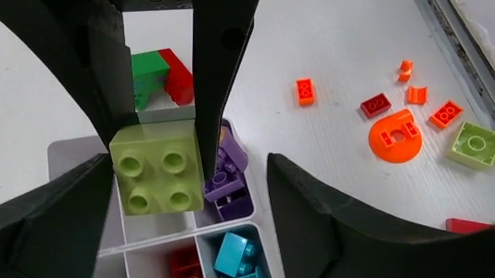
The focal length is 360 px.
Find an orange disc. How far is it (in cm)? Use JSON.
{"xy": [393, 137], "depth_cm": 35.4}
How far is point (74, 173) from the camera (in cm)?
11.8
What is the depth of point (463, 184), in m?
0.32
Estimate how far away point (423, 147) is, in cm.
34.3
